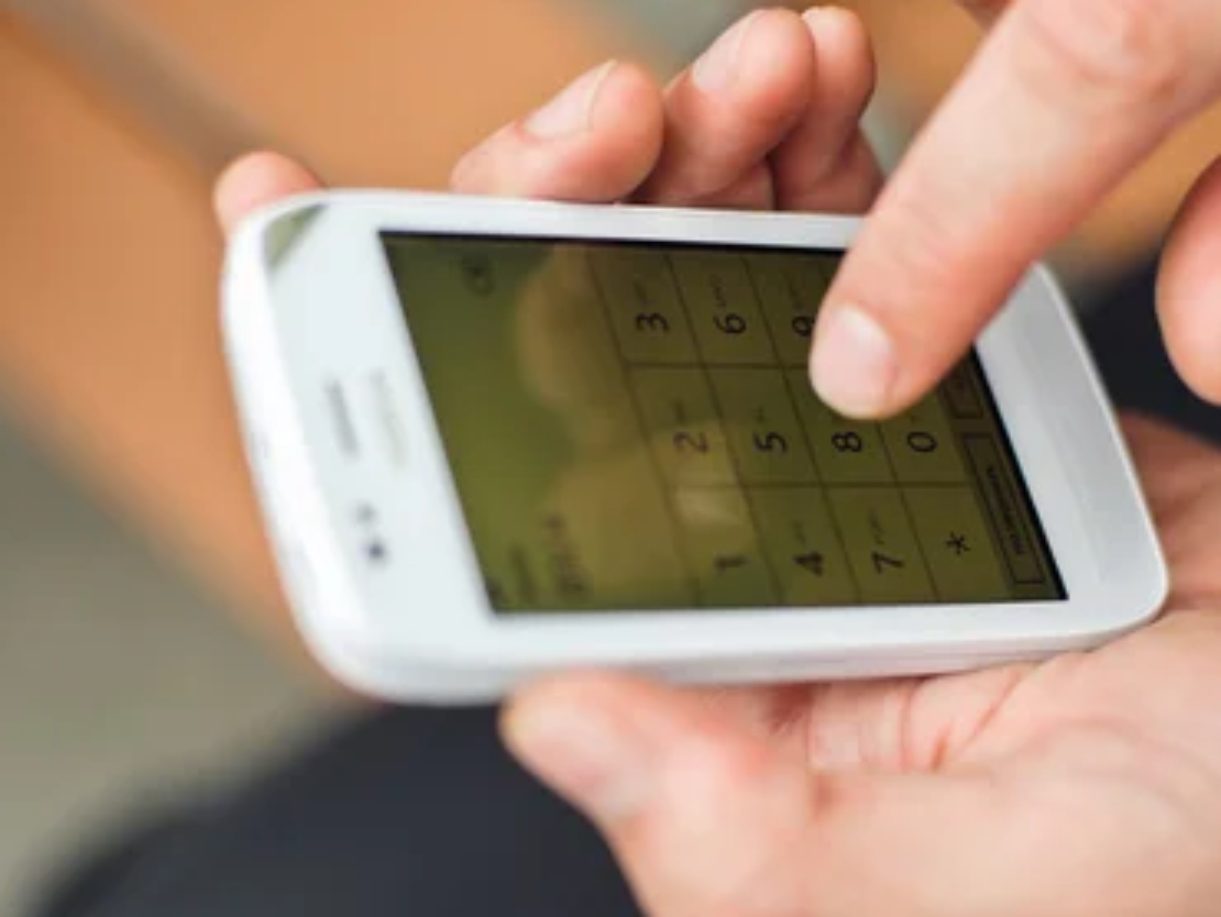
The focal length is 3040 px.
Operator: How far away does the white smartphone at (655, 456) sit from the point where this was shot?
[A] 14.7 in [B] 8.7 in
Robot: [A] 14.7 in
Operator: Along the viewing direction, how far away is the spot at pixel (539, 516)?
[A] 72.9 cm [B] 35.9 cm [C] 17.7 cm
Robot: [B] 35.9 cm
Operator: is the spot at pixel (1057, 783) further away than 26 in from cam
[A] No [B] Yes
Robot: [A] No
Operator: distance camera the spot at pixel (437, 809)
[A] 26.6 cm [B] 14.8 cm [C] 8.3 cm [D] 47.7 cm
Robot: [D] 47.7 cm
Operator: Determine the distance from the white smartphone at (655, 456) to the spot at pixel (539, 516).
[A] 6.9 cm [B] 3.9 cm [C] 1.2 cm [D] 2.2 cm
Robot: [D] 2.2 cm
